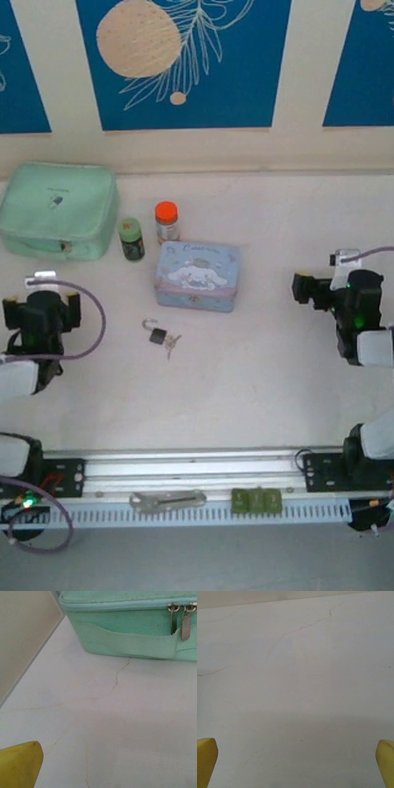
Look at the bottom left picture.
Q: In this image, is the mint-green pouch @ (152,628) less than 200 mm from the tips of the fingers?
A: yes
